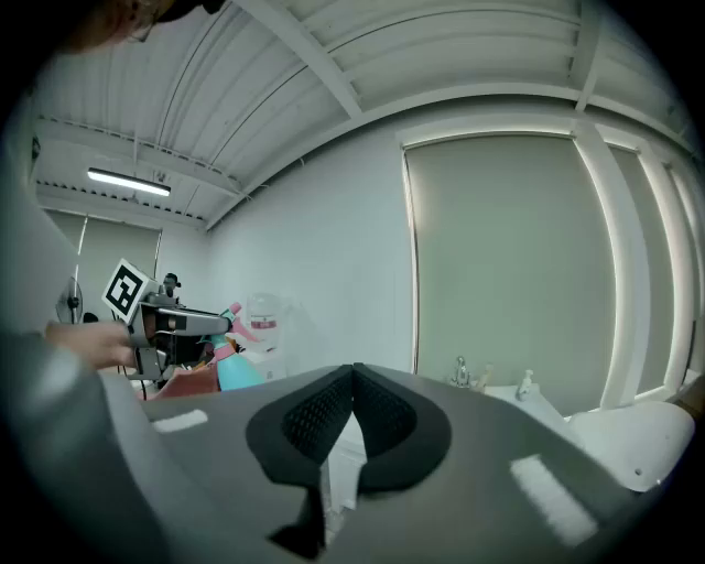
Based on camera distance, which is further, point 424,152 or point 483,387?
point 424,152

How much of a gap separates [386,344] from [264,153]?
209.9 cm

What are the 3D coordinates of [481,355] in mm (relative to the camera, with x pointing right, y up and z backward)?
(763, -440, -794)

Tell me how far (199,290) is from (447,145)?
4235mm

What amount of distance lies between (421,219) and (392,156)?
1.725ft

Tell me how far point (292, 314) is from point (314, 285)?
0.34 m

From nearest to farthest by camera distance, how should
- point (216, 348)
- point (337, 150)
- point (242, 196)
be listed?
point (216, 348) < point (337, 150) < point (242, 196)

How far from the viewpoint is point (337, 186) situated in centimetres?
123.4

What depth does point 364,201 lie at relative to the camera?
1.12 metres

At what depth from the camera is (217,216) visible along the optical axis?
2.28m

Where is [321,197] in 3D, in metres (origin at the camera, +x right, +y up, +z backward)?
(-0.269, 0.704, -1.306)

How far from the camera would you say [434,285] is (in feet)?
3.17

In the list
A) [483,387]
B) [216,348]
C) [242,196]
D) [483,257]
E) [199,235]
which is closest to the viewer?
[216,348]

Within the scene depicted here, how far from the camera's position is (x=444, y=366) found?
2.926ft

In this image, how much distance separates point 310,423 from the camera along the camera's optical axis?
0.209 ft

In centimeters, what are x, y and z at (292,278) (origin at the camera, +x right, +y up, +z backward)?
(-51.9, 2.5, -137.8)

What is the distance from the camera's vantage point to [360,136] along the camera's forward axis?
3.849ft

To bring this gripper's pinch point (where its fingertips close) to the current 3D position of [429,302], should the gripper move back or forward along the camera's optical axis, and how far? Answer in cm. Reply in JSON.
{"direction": "forward", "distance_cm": 86.8}

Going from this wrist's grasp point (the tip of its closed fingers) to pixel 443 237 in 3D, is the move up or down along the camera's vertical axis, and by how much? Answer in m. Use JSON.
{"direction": "up", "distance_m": 0.329}

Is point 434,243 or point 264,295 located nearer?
point 434,243

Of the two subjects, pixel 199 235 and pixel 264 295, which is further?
pixel 199 235

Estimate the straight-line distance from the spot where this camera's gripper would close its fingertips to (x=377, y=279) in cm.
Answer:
94.1

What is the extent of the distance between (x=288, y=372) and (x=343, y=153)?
2.00m

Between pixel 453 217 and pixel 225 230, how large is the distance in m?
3.04

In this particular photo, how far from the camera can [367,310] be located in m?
1.05

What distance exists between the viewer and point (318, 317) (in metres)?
1.22

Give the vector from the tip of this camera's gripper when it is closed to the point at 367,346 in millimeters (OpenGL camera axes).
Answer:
(99, -367, -918)
